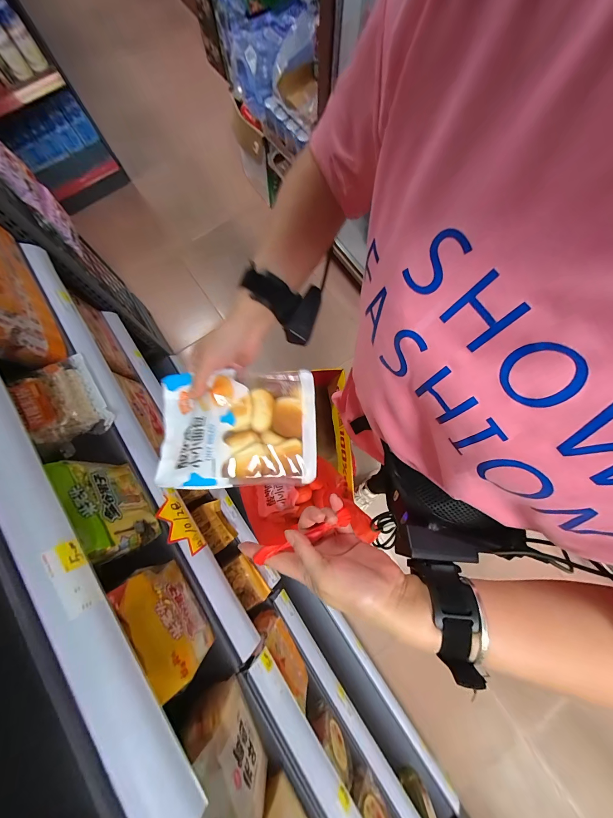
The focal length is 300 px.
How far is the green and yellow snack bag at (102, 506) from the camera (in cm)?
42.1
